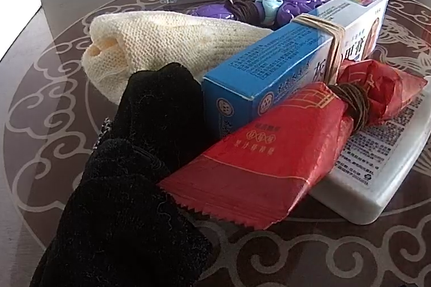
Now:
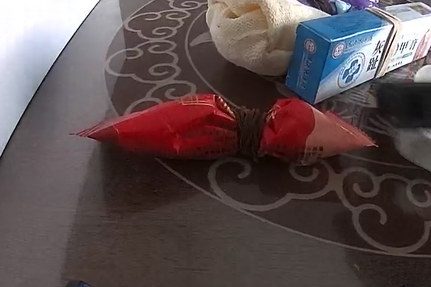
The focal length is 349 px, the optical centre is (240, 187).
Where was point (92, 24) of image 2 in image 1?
[8, 65]
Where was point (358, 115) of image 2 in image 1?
hidden
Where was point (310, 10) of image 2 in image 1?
[203, 27]
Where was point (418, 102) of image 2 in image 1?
moved
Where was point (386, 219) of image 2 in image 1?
out of view
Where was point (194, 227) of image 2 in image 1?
out of view
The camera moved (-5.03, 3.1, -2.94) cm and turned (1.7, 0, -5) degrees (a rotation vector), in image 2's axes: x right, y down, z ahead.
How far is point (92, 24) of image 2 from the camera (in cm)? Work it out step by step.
Same point in image 1: (8, 65)
Lens distortion: too large to triangulate
Estimated depth: about 24.3 cm
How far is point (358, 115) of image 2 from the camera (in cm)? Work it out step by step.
Same point in image 1: hidden, so can't triangulate
Estimated depth: about 18.6 cm
